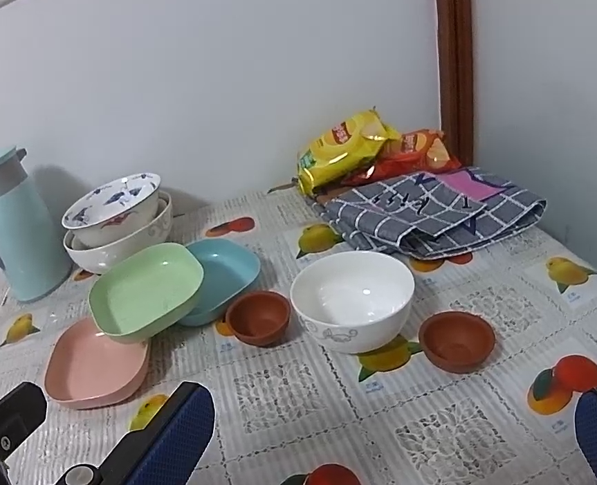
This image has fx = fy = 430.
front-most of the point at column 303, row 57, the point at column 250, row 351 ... the point at column 250, row 351
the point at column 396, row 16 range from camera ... 74.1 cm
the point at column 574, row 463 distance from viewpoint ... 25.0 cm
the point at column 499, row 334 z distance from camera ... 39.0 cm
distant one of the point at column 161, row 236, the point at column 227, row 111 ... the point at column 227, row 111
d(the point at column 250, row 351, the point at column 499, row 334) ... 26.1 cm
